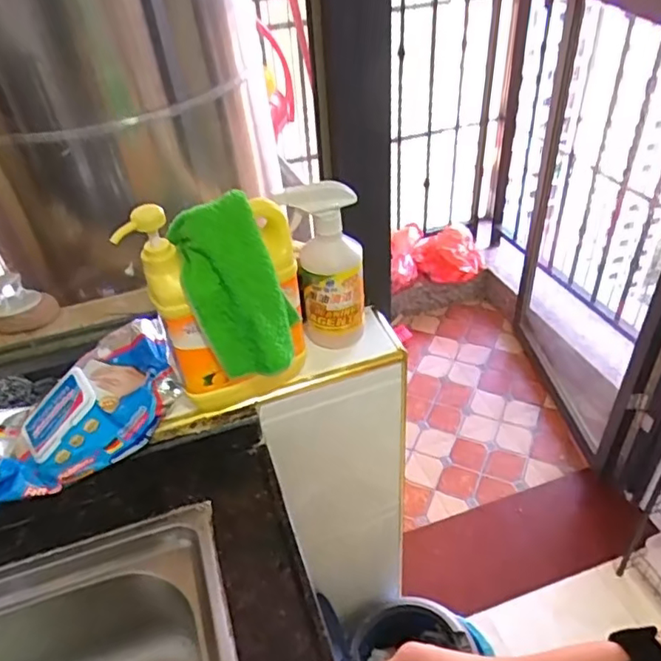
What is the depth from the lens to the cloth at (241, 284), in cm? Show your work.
Opposite edges: (198, 205), (272, 375)
Physical span across the view ≈ 18.5 cm
Span in the image = √((272 - 198)² + (375 - 205)²) = 185 px
Focal length ≈ 580 px
Depth = focal length × physical span / span in the image = 580 × 18.5 / 185 = 58.0 cm
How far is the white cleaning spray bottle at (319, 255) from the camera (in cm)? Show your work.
Opposite edges: (311, 183), (351, 345)
Physical span across the view ≈ 20.1 cm
Span in the image = √((351 - 311)² + (345 - 183)²) = 167 px
Depth = focal length × physical span / span in the image = 580 × 20.1 / 167 = 69.8 cm
